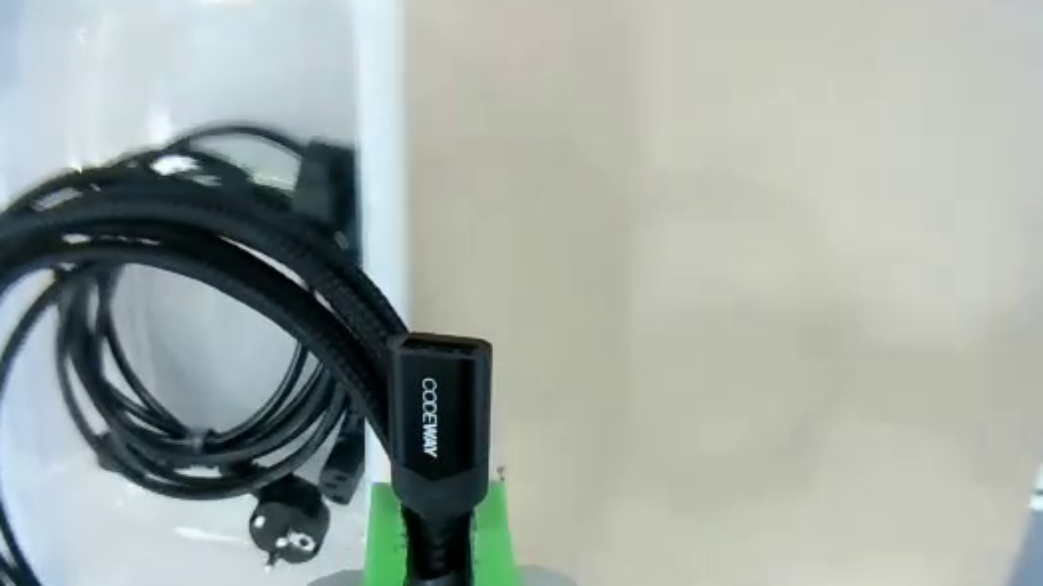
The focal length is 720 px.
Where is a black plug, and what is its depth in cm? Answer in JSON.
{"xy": [292, 515], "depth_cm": 32.9}
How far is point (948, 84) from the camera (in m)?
0.264
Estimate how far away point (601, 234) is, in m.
0.319
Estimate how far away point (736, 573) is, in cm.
36.4
